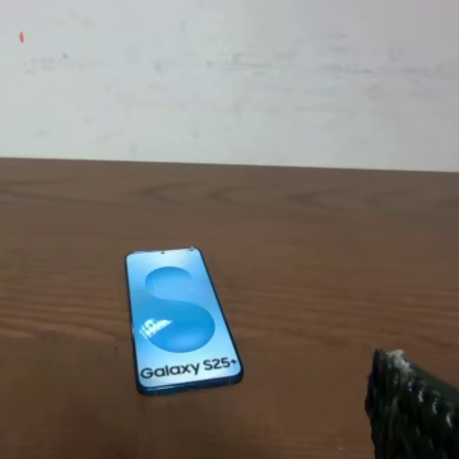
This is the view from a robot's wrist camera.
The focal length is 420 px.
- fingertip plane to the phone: 16.0 cm
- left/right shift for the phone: Right by 0.5 cm
